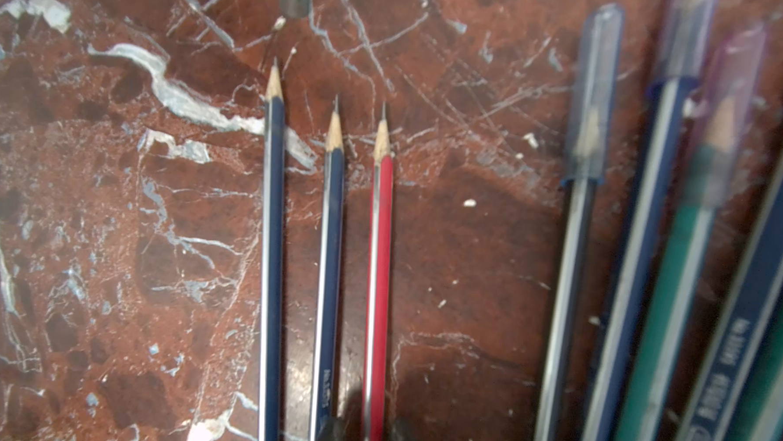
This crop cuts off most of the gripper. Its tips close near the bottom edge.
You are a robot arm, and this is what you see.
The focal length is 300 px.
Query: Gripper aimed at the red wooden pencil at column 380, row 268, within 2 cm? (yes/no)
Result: no
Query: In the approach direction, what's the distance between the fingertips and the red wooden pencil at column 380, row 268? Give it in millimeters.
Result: 22 mm
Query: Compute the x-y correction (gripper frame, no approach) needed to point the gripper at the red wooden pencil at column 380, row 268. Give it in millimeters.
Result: 5 mm right / 43 mm up
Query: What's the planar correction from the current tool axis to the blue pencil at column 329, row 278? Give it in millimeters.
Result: 12 mm left / 38 mm up
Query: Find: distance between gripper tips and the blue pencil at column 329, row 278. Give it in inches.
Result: 1.8 in
